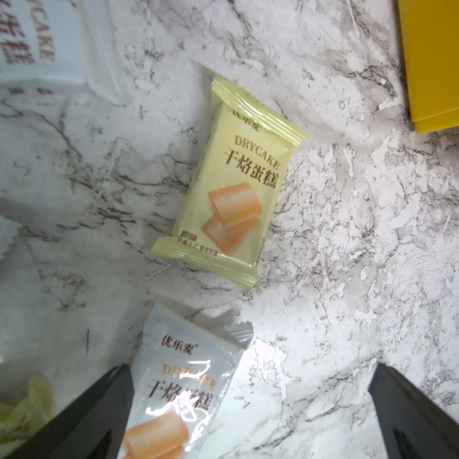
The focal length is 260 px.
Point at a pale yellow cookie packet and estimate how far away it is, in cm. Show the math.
Position in the image: (227, 183)
Edges: (202, 268), (262, 104)
Size in pixels = sqrt((262 - 202)**2 + (268 - 104)**2) = 175 px
Physical size ~ 7.6 cm
Distance = focal length * physical size / size in pixels = 260 * 7.6 / 175 = 11.3 cm
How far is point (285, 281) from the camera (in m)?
0.15
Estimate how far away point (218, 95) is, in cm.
11.2
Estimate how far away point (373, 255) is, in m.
0.19
